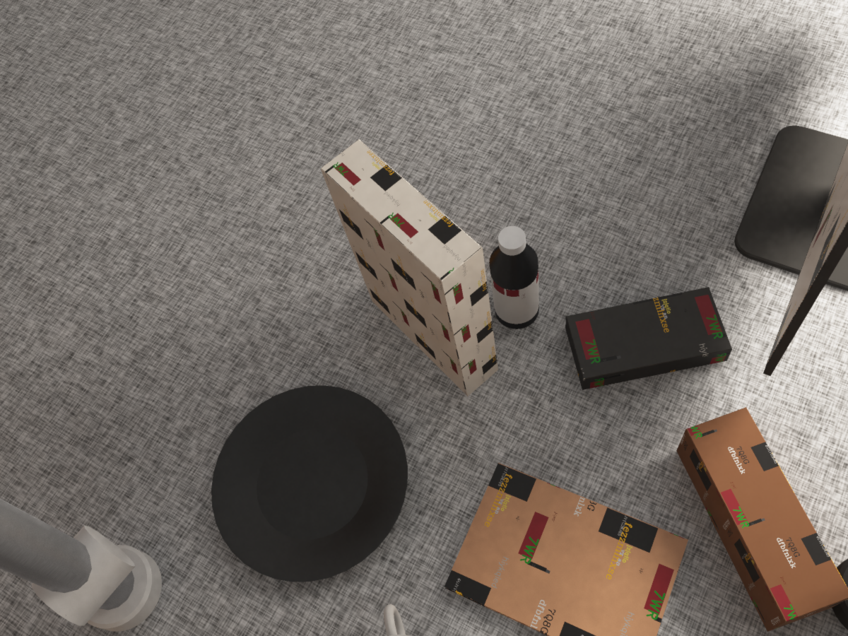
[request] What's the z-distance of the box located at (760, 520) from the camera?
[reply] 0.842 m
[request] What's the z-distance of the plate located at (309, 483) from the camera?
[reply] 0.995 m
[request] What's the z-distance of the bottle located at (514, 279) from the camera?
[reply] 0.949 m
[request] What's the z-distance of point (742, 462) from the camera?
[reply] 0.871 m
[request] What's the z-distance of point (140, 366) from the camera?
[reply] 1.103 m
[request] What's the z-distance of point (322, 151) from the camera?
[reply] 1.227 m
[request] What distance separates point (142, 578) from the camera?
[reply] 0.938 m
